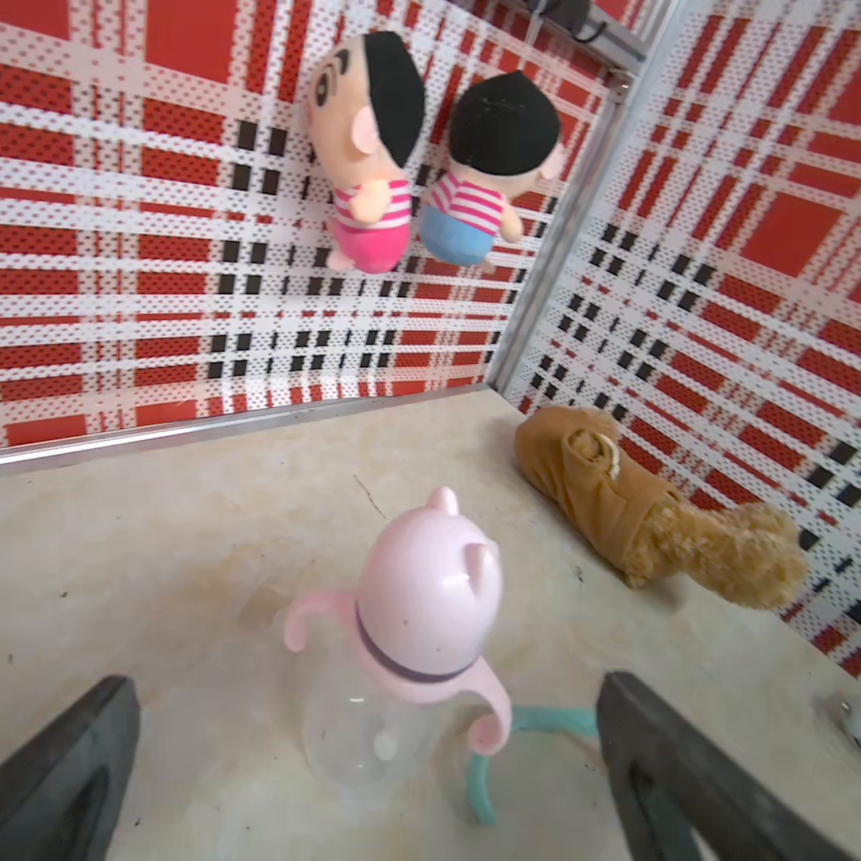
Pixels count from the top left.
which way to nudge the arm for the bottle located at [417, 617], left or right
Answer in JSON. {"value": "right"}
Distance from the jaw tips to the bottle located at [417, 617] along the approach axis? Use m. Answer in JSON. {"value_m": 0.089}
